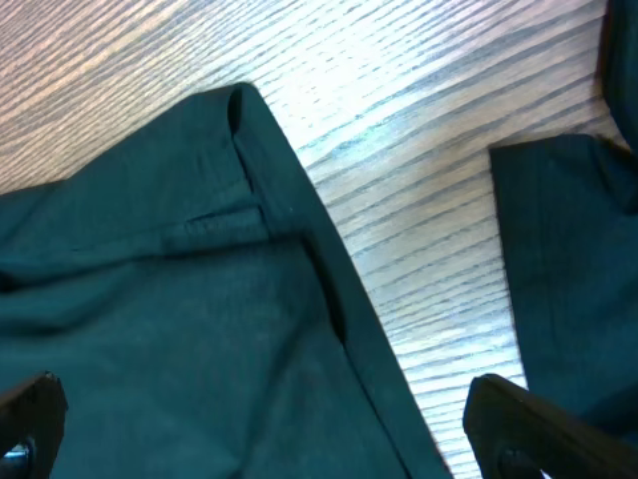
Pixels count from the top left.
Prompt: Check whether the end effector's approach axis comes within 2 inches of the fabric at 149,278.
(1) Yes
(2) No
Response: 2

Prompt: Is the gap between the fingertips and the dark cloth at 594,200 smaller than 10 inches?
(1) Yes
(2) No
Response: 1

Prompt: Let me know the depth of the fabric at 149,278.
(1) 16.0 inches
(2) 10.3 inches
Response: 2

